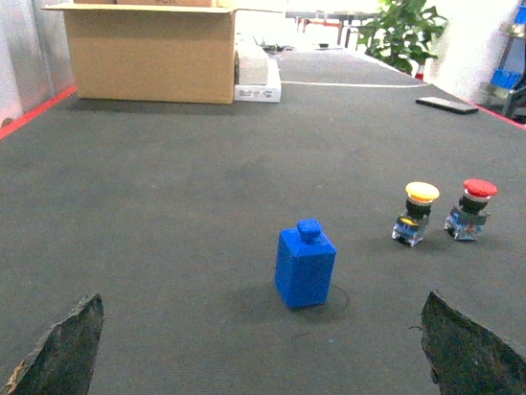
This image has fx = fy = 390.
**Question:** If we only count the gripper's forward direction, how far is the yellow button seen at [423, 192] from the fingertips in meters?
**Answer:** 0.355 m.

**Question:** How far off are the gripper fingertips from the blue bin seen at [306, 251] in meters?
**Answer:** 0.286 m.

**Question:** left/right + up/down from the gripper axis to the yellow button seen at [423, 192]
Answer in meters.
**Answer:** Right 0.234 m and down 0.137 m.

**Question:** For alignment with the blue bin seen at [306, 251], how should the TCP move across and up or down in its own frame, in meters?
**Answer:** Right 0.069 m and down 0.144 m.

